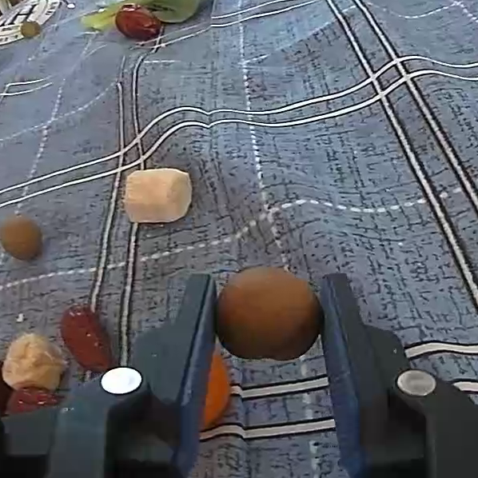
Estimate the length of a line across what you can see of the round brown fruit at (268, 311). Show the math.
Physical size ≈ 2.3 cm
Edges: (268, 267), (268, 358)
Size in the image = 358 - 267 = 91 px
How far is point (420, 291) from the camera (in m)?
0.16
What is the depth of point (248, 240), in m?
0.20
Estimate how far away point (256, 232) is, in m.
0.20
